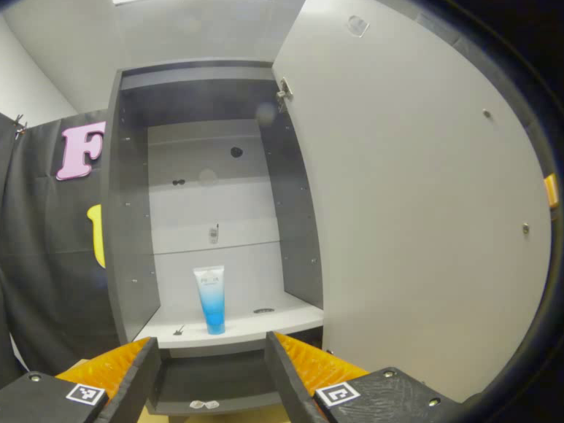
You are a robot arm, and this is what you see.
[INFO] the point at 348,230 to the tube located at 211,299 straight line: 26.7 centimeters
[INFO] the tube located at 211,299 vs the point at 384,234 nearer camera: the point at 384,234
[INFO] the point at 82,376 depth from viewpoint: 5.1 centimeters
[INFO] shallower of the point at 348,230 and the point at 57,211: the point at 348,230
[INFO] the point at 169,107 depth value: 55.5 centimeters
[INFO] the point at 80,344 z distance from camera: 56.4 centimeters
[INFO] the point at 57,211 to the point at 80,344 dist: 71.3 centimeters
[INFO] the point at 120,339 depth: 26.8 centimeters
